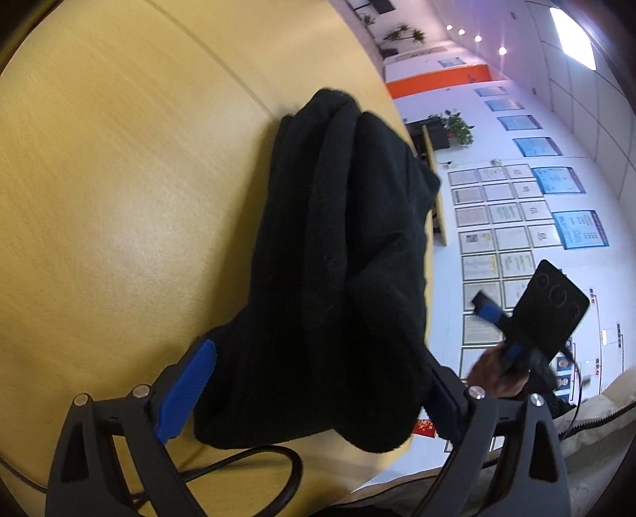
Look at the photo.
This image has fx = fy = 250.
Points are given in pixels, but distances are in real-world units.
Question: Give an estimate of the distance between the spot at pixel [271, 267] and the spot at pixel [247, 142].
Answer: 107 mm

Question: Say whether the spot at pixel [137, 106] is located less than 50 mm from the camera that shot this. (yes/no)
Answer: No

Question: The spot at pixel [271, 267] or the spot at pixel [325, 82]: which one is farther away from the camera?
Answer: The spot at pixel [325, 82]

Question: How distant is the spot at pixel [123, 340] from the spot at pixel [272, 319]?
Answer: 81 mm

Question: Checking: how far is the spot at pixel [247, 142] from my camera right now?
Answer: 167 mm

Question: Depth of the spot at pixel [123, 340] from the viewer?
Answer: 93 mm

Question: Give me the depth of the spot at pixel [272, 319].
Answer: 126 mm

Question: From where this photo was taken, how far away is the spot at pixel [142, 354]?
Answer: 100 mm

